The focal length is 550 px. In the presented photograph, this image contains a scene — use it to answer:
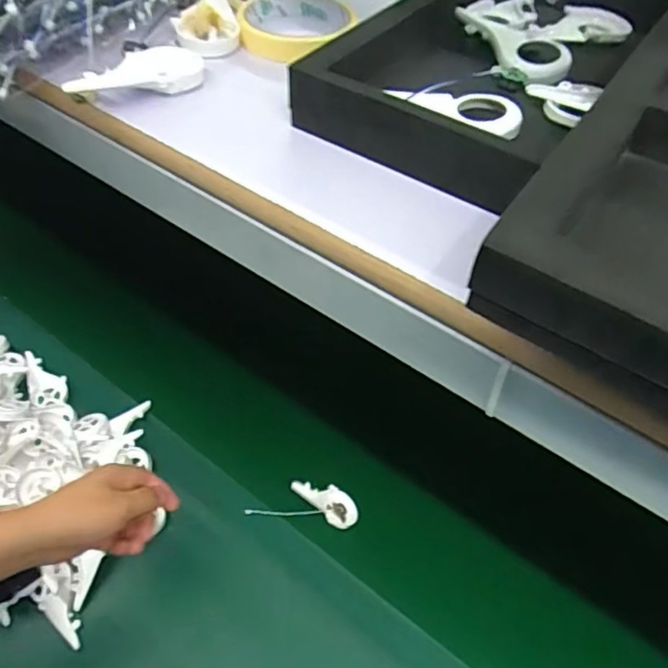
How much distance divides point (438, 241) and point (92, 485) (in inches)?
13.90

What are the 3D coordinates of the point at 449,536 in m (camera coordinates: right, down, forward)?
(0.144, 0.253, 0.688)

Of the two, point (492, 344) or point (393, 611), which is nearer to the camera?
point (492, 344)

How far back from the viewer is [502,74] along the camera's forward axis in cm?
36.0

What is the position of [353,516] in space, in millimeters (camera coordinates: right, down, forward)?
(23, 215, 646)

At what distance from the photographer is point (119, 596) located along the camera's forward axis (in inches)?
23.10

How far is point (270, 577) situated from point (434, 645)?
184 mm

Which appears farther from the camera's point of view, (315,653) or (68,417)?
(68,417)

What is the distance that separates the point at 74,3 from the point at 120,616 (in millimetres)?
561

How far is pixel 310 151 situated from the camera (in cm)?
35.3

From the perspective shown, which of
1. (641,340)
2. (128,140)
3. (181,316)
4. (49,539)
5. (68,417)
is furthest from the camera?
(181,316)

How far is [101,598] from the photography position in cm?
58.2

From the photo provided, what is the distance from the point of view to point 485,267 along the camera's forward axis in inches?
7.44

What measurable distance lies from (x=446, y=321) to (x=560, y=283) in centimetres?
9.3

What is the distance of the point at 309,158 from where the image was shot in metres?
0.356

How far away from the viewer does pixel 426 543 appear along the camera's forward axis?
2.266 feet

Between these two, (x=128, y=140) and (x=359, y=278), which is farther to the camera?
(x=128, y=140)

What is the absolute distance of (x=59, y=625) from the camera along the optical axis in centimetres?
55.7

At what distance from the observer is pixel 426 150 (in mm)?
300

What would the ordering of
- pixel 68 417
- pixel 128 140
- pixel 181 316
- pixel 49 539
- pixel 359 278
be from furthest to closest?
pixel 181 316, pixel 68 417, pixel 49 539, pixel 128 140, pixel 359 278

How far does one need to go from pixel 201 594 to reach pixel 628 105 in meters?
0.586

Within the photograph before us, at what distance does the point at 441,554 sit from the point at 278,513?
214mm

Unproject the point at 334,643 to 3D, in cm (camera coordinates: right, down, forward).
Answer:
(0.0, 31.6, 55.8)
